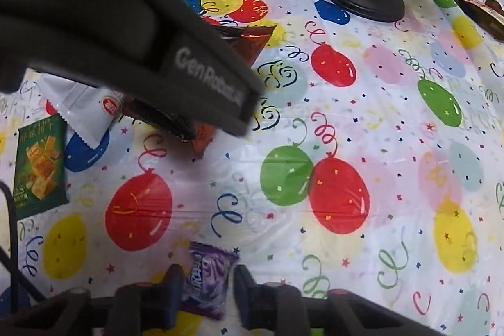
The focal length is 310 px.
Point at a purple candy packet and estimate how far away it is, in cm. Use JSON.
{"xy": [207, 282], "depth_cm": 16.6}
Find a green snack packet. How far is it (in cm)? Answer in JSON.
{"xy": [41, 167], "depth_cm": 20.4}
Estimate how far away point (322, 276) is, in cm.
16.1
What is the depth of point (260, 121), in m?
0.206
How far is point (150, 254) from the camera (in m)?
0.179
